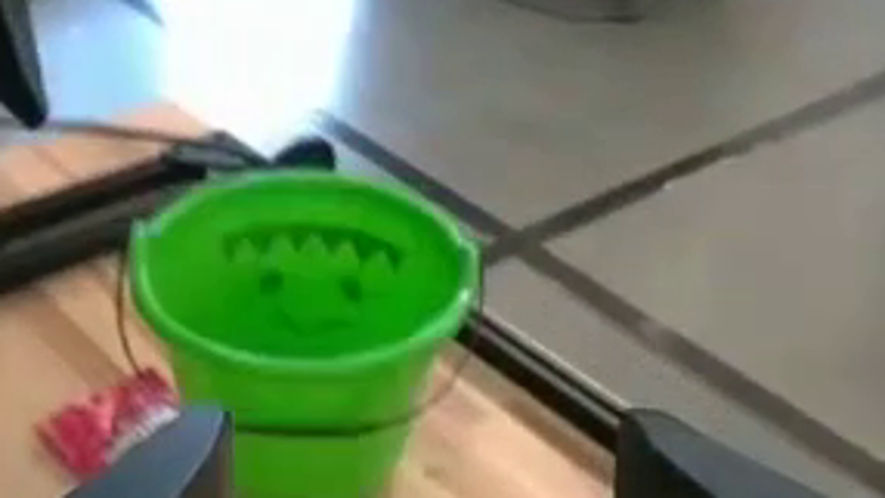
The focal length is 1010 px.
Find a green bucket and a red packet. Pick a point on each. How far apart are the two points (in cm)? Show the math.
Green bucket: at (307, 270), depth ~ 57.5 cm
Red packet: at (128, 409), depth ~ 57.9 cm
Gap across the image ~ 13.1 cm
Depth gap = 57.9 - 57.5 = 0.4 cm
Total distance = sqrt(gap across the image**2 + depth gap**2) = sqrt(13.1**2 + 0.4**2) = 13.1 cm
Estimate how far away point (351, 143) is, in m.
2.622
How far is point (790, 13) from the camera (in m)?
3.511
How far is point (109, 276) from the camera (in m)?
0.695
